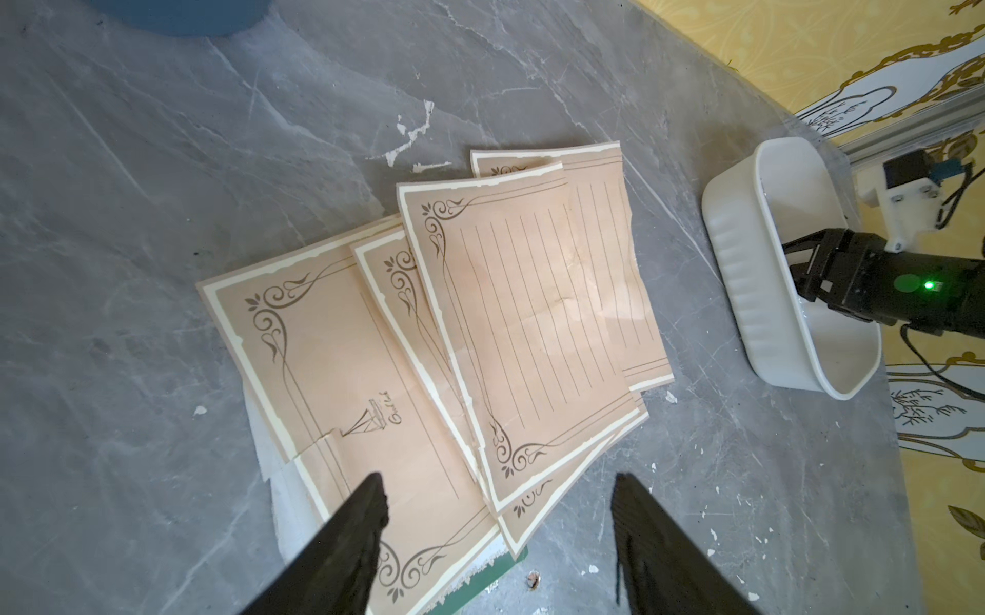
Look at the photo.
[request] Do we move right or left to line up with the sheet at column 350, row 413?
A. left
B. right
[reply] A. left
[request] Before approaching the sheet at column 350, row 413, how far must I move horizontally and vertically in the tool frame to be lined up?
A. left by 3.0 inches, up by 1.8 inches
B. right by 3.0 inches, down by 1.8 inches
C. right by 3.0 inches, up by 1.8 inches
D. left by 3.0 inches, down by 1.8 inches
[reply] D. left by 3.0 inches, down by 1.8 inches
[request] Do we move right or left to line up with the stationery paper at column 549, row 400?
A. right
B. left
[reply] A. right
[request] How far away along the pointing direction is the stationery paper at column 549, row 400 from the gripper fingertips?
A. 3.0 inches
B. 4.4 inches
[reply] B. 4.4 inches
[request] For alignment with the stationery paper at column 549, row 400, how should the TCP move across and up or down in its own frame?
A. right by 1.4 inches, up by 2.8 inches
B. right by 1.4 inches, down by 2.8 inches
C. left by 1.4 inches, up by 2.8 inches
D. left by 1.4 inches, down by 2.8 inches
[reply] B. right by 1.4 inches, down by 2.8 inches
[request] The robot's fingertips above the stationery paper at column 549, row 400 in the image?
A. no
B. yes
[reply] A. no
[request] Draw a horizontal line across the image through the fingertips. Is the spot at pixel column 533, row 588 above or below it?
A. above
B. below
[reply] B. below
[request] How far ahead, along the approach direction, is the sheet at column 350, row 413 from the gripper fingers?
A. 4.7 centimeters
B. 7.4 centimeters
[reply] B. 7.4 centimeters
